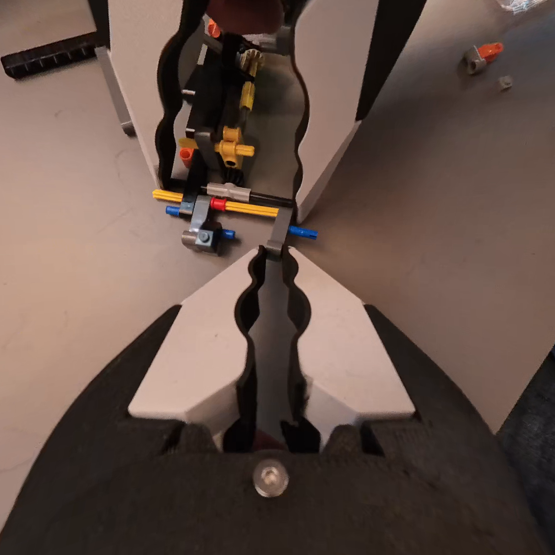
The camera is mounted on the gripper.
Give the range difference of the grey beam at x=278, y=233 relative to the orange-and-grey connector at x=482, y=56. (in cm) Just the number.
-4.2
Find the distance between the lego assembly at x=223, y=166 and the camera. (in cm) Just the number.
15.9
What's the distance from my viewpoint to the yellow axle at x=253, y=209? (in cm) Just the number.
15.7
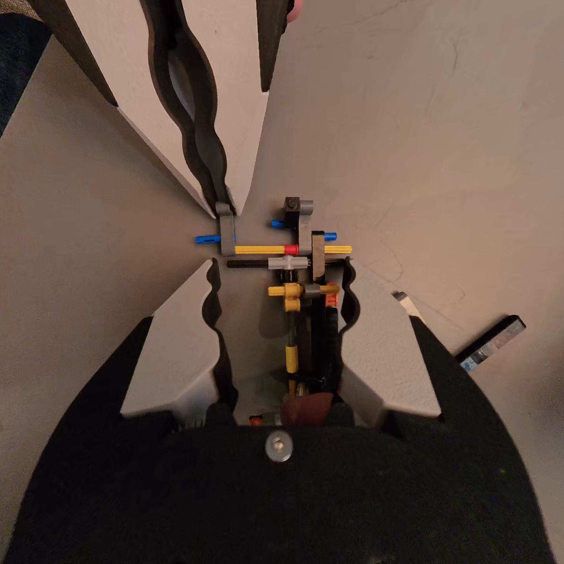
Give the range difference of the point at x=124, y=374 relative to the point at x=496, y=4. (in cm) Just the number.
-8.0
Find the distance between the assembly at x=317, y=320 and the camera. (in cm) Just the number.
13.9
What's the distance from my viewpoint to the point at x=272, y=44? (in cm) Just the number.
8.6
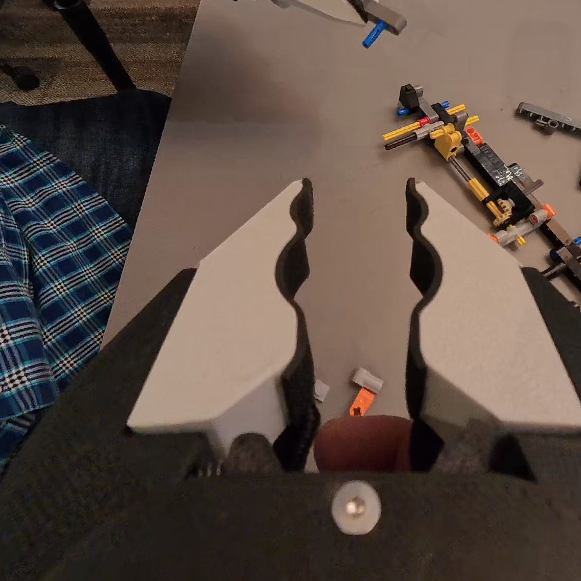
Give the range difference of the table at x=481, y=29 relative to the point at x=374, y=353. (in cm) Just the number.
6.6
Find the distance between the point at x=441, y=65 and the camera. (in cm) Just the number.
29.7
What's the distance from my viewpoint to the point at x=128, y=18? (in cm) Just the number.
140.8
